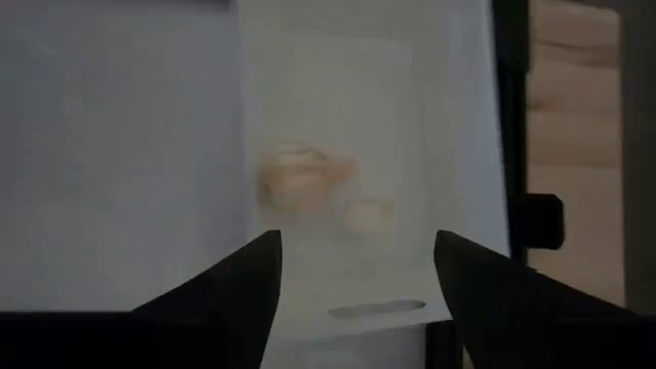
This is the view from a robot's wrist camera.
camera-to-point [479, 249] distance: 88 mm.
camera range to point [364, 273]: 235 mm.
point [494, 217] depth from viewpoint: 178 mm.
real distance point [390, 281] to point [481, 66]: 151 mm.
